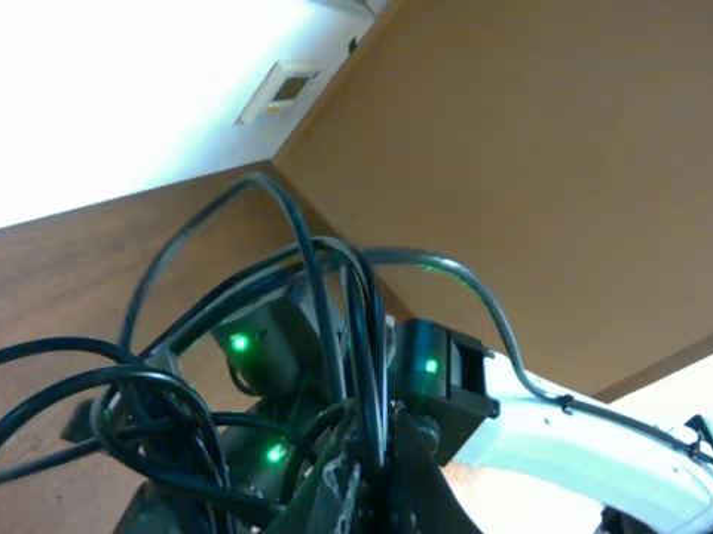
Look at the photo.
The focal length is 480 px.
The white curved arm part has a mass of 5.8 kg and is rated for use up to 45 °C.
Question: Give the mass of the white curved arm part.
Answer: The white curved arm part has a mass of 5.8 kg.

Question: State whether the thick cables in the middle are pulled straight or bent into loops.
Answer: The cables are bent into loops.

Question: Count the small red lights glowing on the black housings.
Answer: Three, but they're green, not red.

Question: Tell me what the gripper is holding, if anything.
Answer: No object can be seen being held by a gripper in this view.

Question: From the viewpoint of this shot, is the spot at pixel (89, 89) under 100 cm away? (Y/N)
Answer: Y

